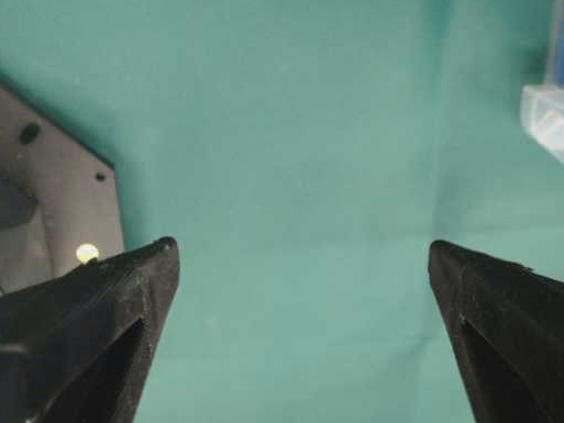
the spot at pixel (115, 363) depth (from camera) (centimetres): 13.9
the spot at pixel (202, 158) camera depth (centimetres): 39.6
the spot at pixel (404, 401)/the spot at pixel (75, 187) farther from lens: spot at pixel (404, 401)
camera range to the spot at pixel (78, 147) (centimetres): 36.6
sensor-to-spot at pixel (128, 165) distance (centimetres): 39.2
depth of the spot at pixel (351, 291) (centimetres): 44.5
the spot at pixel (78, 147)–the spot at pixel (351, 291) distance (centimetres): 18.9
